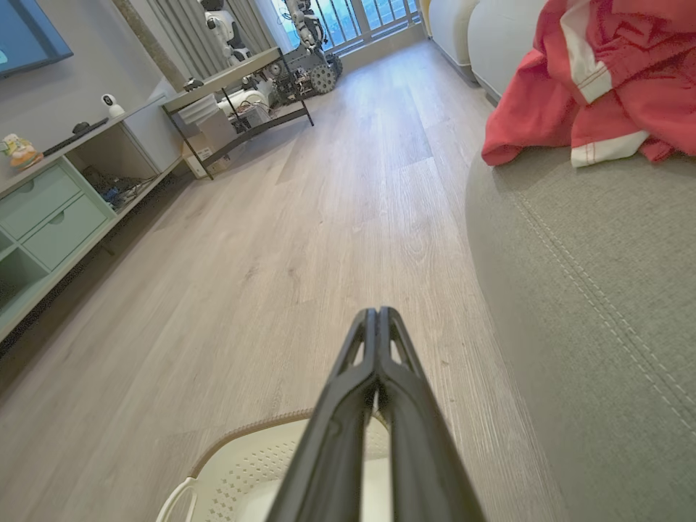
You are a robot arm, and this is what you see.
Q: How far is the point at column 533, row 310 from where the picture was taken? Measure in inches. No need to be exact.
A: 11
Q: Estimate the camera's range to the point at column 298, row 344. Measure in inches. No need to be exact.
A: 33
Q: Locate the low TV cabinet with one point.
A: column 35, row 217
